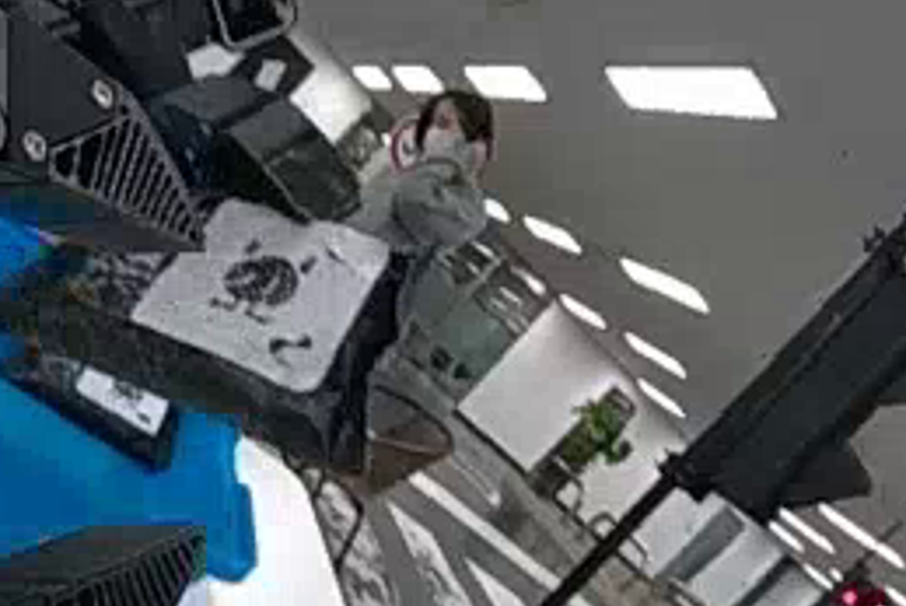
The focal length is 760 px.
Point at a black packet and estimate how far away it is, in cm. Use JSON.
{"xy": [113, 411], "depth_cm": 57.0}
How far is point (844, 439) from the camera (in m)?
1.851
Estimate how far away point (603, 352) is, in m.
7.199
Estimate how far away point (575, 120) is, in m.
4.946
